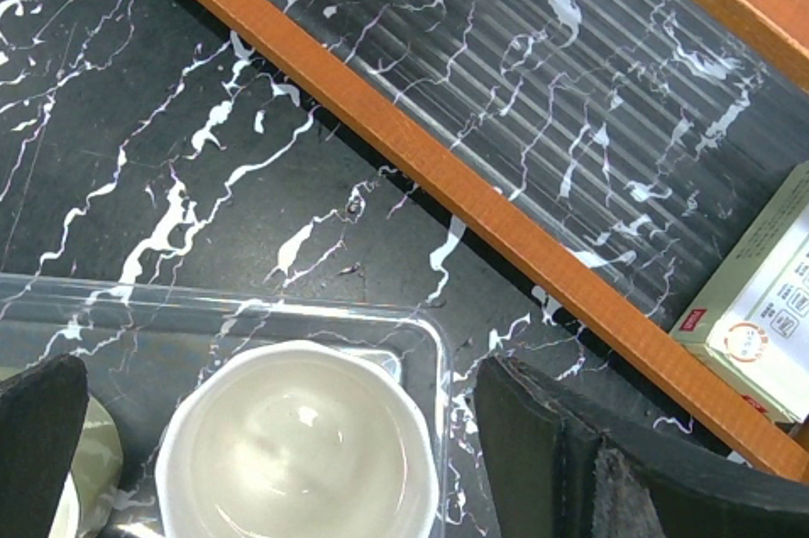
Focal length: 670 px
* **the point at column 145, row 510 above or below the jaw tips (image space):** Below.
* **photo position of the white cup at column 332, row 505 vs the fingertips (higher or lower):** Lower.
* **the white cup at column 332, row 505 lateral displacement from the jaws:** Right by 0.014 m.
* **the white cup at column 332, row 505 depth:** 0.223 m.
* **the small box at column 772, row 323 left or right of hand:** Right.
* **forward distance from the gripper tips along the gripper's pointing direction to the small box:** 0.085 m.
